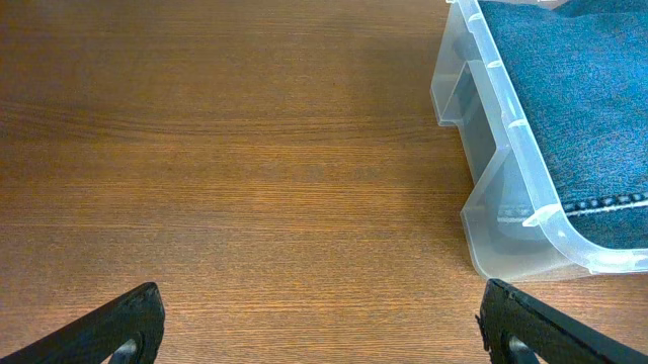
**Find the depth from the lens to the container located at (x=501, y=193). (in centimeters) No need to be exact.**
I'd say 23 cm.

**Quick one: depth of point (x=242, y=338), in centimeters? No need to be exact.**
It's about 26 cm away.

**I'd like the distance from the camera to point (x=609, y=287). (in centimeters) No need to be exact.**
About 28 cm.

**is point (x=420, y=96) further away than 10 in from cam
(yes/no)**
Yes

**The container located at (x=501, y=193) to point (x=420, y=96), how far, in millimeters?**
190 mm

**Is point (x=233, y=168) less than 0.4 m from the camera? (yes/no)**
Yes

